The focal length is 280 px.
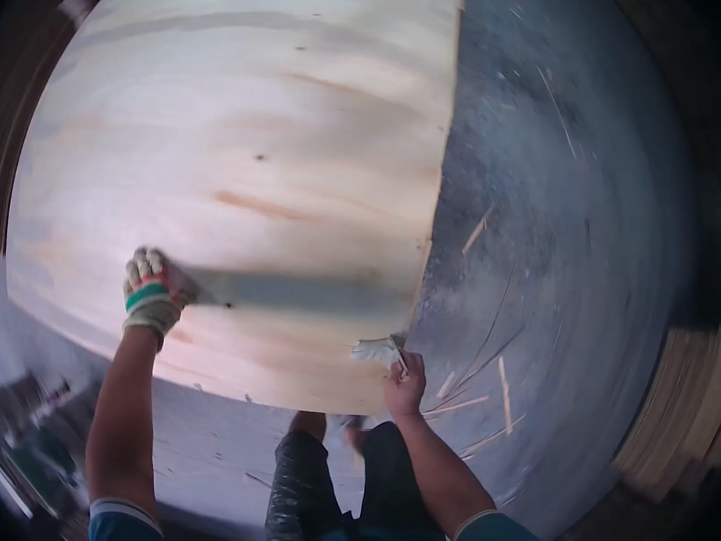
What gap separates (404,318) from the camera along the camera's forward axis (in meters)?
0.59

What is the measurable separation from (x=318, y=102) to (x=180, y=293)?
0.47 metres

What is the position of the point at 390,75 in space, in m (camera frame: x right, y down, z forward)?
(0.071, -0.439, 0.508)

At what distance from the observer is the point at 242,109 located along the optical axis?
44.5cm

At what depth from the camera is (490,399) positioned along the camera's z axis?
1376 millimetres

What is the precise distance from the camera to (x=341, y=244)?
53.4cm

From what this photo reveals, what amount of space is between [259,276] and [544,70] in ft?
7.76

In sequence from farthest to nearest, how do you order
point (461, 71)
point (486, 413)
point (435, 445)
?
1. point (486, 413)
2. point (461, 71)
3. point (435, 445)

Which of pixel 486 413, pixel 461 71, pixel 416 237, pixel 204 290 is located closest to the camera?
pixel 204 290

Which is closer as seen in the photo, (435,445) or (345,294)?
(435,445)

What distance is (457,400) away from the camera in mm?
1312

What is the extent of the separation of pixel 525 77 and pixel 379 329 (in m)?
1.91

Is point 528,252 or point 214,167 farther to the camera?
point 528,252

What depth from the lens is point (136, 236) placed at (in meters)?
0.42

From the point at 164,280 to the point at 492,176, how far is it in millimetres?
1403

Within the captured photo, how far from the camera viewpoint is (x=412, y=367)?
50.1 centimetres

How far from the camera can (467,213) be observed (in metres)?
1.21

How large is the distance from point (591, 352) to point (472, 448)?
1.24m

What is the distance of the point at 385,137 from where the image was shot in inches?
20.82

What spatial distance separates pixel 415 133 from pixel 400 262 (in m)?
0.28

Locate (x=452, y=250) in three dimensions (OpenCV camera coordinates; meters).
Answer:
(0.417, -0.090, 1.203)

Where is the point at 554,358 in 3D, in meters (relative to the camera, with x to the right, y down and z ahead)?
(1.330, 0.611, 1.476)

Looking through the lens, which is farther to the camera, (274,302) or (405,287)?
(405,287)
